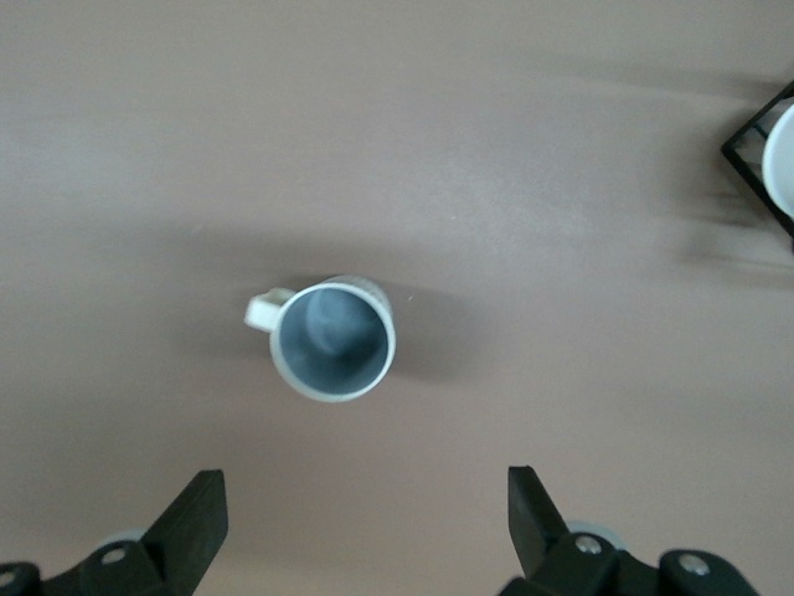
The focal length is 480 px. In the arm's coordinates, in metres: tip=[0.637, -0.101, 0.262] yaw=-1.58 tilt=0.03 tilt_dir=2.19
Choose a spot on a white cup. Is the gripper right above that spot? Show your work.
White cup: pixel (331, 328)
Where the gripper would land: (387, 353)
Error right in the picture ≈ -0.050 m
Error up in the picture ≈ 0.004 m
Picture right, in the arm's axes = (cos(yaw), sin(yaw)) = (cos(-1.58), sin(-1.58)) = (-0.009, -1.000)
Picture up, in the arm's axes = (-sin(yaw), cos(yaw)) = (1.000, -0.009)
Move = error right * picture right + error up * picture up = -0.050 * (-0.009, -1.000) + 0.004 * (1.000, -0.009) = (0.004, 0.050) m
Target = tip + move = (0.637, -0.101) + (0.004, 0.050) = (0.641, -0.051) m
Distance to move = sqrt(0.004^2 + 0.050^2) = 0.050 m
Lined up (within 0.02 m)? 0.050 >= 0.02, so no
